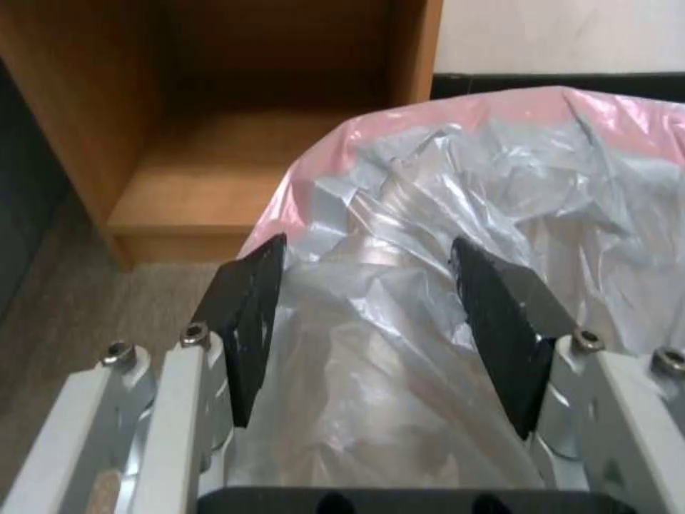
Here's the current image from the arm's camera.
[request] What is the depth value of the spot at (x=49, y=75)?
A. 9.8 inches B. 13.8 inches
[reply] B. 13.8 inches
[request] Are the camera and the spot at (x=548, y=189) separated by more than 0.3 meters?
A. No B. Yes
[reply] A. No
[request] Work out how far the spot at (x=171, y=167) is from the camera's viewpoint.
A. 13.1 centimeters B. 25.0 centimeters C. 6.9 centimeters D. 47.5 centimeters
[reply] D. 47.5 centimeters
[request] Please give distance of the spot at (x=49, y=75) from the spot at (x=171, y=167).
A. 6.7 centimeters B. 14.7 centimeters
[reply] B. 14.7 centimeters
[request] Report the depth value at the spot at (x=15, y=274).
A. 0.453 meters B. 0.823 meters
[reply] A. 0.453 meters
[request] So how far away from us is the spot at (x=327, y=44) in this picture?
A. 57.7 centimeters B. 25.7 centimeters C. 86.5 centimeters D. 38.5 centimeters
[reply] A. 57.7 centimeters
